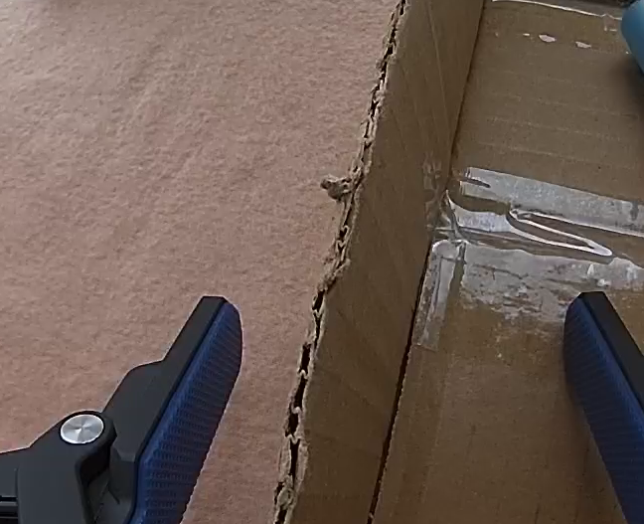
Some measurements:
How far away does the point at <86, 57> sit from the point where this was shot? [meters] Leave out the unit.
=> 0.190
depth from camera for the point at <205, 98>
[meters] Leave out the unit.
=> 0.173
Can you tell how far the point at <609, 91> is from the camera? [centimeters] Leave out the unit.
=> 15.4
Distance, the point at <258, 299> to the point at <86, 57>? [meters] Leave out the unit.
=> 0.108
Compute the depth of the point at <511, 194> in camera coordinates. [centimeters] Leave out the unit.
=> 14.9
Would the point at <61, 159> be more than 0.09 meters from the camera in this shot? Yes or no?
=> Yes.
